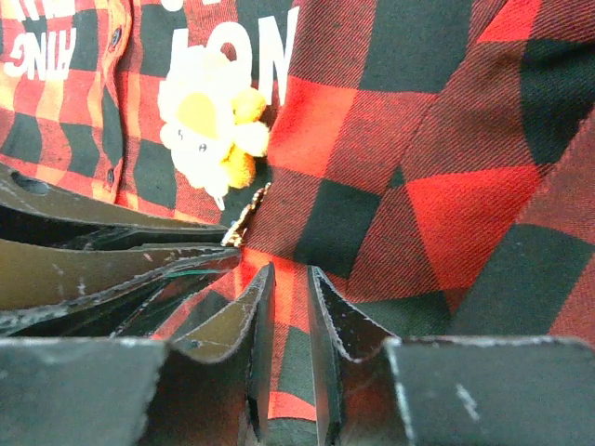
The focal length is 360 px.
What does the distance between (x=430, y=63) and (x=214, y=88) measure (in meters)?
0.090

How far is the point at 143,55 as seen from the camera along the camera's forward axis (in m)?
0.210

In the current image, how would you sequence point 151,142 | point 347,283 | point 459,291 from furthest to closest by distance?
point 151,142 → point 347,283 → point 459,291

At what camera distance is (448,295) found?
5.08 inches

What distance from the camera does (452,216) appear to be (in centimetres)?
12.2

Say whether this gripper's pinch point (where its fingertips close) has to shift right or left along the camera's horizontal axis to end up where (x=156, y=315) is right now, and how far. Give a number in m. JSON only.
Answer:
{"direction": "left", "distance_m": 0.051}

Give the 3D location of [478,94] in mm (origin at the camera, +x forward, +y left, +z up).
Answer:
(114, -58, 41)

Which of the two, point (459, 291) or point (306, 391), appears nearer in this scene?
point (459, 291)

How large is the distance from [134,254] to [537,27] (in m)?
0.134

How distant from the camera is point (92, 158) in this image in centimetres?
24.9

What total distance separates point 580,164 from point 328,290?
7.9 cm

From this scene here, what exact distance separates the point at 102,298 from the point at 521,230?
120 millimetres

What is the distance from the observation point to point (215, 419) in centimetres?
5.1

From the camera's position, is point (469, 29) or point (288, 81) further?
point (288, 81)

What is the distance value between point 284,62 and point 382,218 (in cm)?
7.9

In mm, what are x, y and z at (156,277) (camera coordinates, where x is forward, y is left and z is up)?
(115, 44, -17)

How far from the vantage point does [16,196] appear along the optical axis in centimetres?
9.1

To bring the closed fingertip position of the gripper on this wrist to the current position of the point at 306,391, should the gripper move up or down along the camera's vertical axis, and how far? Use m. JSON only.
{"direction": "down", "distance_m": 0.055}

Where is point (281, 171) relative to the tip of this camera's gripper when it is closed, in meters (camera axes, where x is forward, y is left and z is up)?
(0.007, 0.004, 0.043)

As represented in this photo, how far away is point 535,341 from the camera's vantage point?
0.035 metres

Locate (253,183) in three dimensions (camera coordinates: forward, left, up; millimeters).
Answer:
(173, 20, 19)

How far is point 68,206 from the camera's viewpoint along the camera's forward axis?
0.337 ft

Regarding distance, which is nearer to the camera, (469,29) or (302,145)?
(469,29)

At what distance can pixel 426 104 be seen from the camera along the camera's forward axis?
125 millimetres

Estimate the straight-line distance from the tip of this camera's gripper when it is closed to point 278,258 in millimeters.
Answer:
15

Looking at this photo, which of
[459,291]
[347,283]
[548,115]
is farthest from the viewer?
[347,283]

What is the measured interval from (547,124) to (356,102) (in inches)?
2.48
